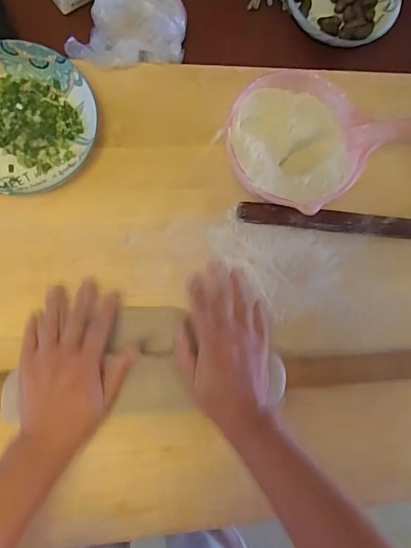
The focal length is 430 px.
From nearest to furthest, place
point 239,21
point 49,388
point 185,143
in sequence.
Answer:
point 49,388, point 185,143, point 239,21

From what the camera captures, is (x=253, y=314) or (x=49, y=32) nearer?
(x=253, y=314)

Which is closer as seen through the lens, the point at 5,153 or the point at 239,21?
the point at 5,153

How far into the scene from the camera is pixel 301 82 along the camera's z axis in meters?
0.472

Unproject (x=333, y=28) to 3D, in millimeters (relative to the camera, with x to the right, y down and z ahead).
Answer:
(184, -355, 599)

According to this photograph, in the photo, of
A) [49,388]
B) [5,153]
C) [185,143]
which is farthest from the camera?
[185,143]

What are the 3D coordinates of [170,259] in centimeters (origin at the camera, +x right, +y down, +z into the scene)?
(-4.2, -1.8, 50.8)

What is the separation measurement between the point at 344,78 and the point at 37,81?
402 millimetres

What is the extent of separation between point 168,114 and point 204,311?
0.824ft

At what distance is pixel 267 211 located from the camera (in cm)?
51.3

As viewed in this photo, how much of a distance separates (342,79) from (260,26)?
0.140 meters

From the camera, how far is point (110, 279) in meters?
0.493

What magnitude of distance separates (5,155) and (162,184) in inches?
7.16

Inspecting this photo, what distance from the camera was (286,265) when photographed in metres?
0.534

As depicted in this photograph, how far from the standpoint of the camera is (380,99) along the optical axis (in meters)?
0.566

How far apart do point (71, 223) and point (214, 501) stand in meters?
0.346

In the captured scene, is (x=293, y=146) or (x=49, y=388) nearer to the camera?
(x=49, y=388)

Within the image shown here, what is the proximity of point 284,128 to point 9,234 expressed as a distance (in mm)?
337

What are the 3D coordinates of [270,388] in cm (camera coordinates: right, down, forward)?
(6.7, 11.9, 45.4)

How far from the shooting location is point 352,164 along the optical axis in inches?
18.92

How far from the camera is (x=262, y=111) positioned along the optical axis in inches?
18.95

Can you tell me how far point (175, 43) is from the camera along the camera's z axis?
52.0cm

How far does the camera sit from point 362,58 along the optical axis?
0.624 metres
